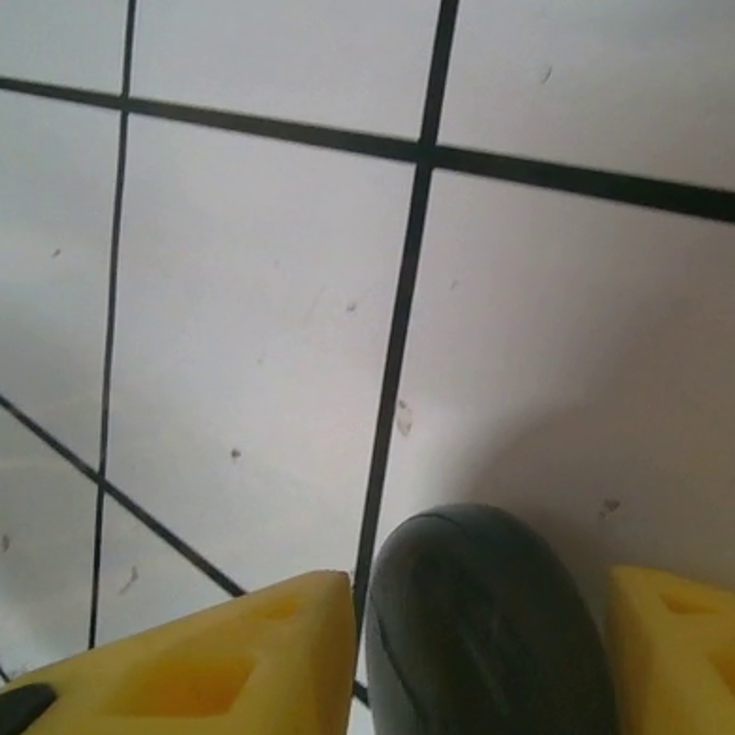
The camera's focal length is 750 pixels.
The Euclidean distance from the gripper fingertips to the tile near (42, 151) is 189 mm.
